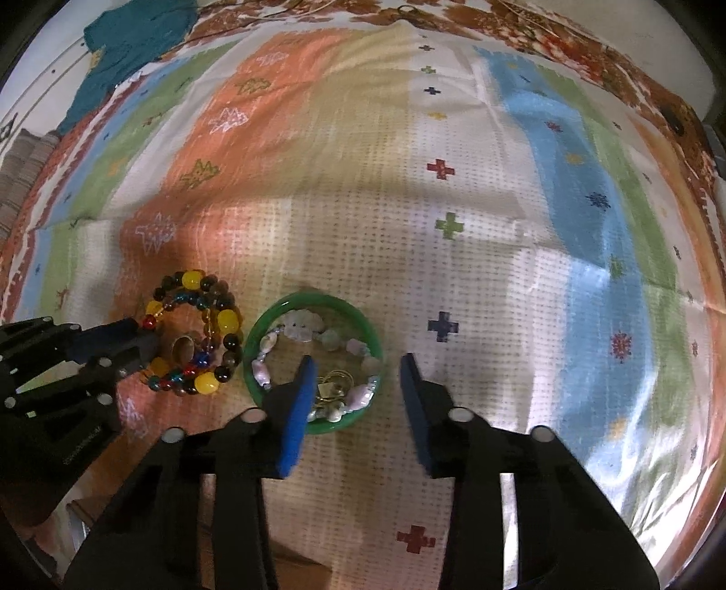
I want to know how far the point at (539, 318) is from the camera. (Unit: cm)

13.6 centimetres

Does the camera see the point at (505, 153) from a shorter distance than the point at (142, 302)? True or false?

false

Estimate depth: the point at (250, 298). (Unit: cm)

15.2 centimetres

